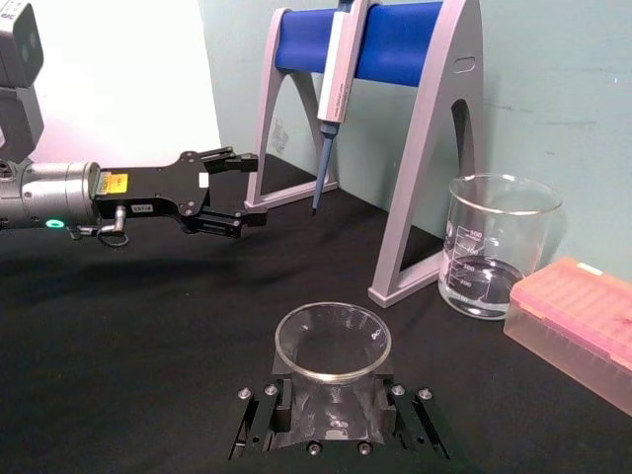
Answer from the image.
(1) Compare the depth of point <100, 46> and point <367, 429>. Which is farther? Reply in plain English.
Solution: The more distant is point <100, 46>.
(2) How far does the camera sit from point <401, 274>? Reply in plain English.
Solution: About 16.5 in from the camera.
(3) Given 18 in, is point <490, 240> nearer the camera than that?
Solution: Yes.
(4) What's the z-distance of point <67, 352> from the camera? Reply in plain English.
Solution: About 13.7 in from the camera.
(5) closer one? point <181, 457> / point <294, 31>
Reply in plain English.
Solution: Point <181, 457>, by the look of it.
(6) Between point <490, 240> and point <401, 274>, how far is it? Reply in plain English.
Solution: Somewhere around 4.3 in.
